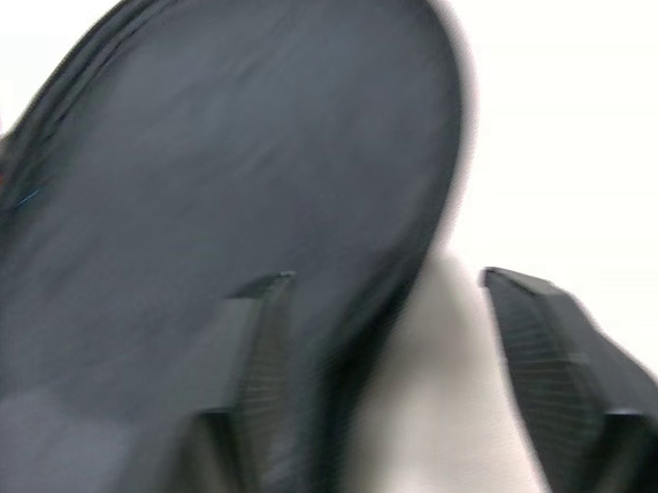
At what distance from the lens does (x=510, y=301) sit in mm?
90

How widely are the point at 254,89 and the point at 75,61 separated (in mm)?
97

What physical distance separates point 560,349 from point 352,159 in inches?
4.05

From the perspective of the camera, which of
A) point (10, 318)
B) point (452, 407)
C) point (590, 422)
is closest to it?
point (590, 422)

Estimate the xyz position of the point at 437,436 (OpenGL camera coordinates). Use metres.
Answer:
(0.029, -0.051, -0.120)

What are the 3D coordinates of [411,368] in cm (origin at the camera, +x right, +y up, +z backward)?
(2.3, -3.4, -12.6)

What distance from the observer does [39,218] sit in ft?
0.611

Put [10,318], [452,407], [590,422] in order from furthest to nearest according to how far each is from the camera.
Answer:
[10,318], [452,407], [590,422]

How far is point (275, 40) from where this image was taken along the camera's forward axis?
0.192 meters

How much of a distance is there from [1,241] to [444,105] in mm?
182

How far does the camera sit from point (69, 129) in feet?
0.665

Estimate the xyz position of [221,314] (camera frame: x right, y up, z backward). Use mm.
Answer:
(-18, -12, -78)

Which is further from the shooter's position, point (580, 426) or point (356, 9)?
point (356, 9)

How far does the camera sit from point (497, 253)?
0.449 feet

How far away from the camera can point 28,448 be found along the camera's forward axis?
143mm

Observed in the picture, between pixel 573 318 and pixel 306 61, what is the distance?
0.485ft

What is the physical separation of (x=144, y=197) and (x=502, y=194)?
5.24 inches

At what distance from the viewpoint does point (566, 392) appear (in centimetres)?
6.8

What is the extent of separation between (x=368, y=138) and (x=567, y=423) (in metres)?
0.114

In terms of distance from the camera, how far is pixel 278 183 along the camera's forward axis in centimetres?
16.2

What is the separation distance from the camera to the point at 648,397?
62 millimetres

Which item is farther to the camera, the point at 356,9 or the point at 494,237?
the point at 356,9

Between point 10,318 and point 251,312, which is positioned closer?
point 251,312
